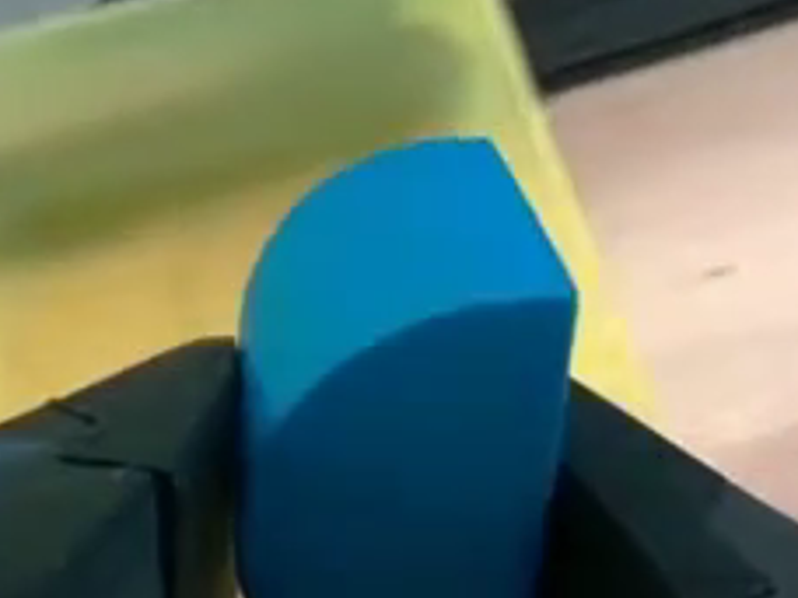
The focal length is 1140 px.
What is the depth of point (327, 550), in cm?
8.1
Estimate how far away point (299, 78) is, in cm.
24.7
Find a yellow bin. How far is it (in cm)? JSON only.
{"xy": [82, 155], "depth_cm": 26.0}
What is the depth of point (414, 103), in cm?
25.2
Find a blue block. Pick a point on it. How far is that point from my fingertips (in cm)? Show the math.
Where the fingertips would meet: pixel (350, 402), depth ≈ 11.0 cm
Blue block: pixel (411, 302), depth ≈ 7.7 cm
Ahead = object depth - fingertip depth = 7.7 - 11.0 = -3.3 cm
Right of the fingertips ≈ 0.1 cm
Down from the fingertips ≈ -1.2 cm
Distance = √(ahead² + right² + down²) = √((-3.3)² + 0.1² + (-1.2)²) = 3.5 cm
